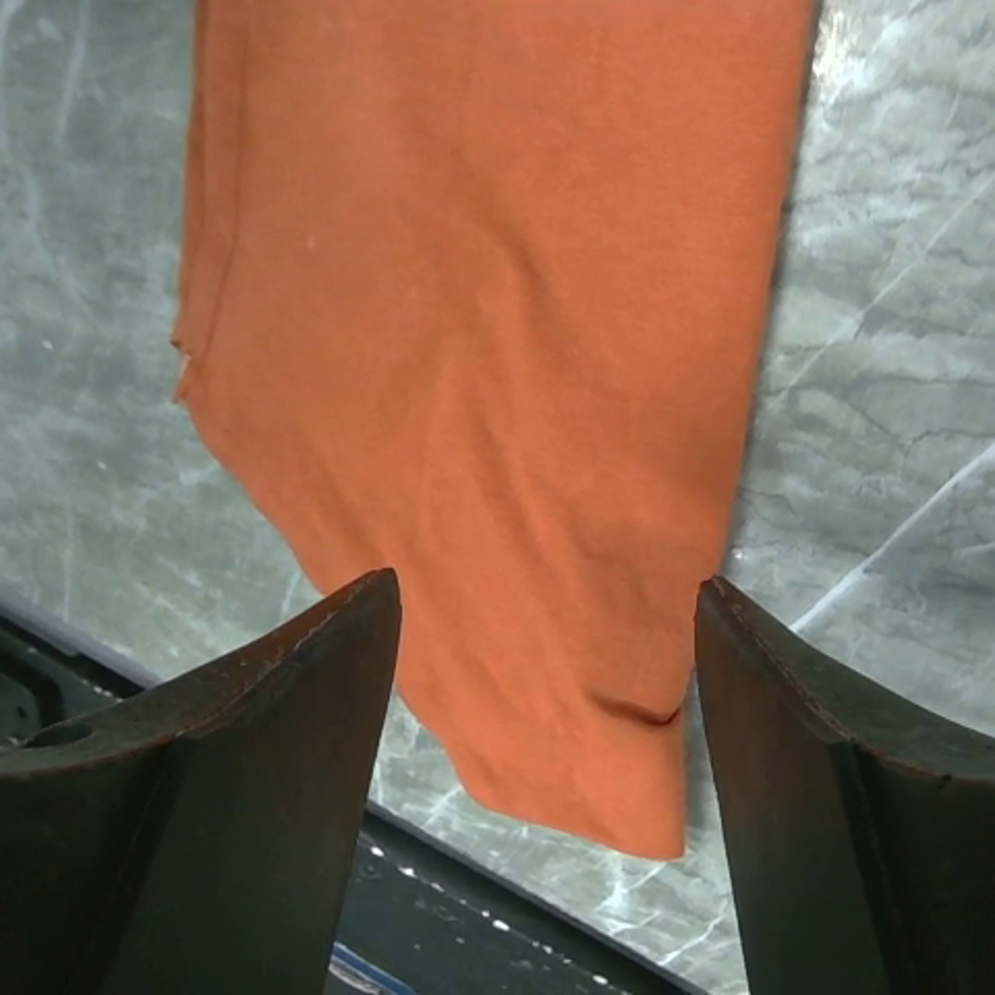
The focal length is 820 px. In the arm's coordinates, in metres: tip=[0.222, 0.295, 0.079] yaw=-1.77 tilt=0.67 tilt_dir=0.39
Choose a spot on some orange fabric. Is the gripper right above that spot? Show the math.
Orange fabric: at (479, 233)
Where the gripper would land: (655, 491)
Offset right in the image ~ -0.046 m
Offset up in the image ~ 0.061 m
Image right, in the arm's axes = (cos(yaw), sin(yaw)) = (cos(-1.77), sin(-1.77)) = (-0.198, -0.980)
Image up, in the arm's axes = (-sin(yaw), cos(yaw)) = (0.980, -0.198)
Move = offset right * image right + offset up * image up = -0.046 * (-0.198, -0.980) + 0.061 * (0.980, -0.198) = (0.069, 0.033) m
Target = tip + move = (0.222, 0.295) + (0.069, 0.033) = (0.291, 0.328) m
Distance to move = sqrt(0.069**2 + 0.033**2) = 0.076 m
Lined up (within 0.02 m)? 0.076 >= 0.02, so no
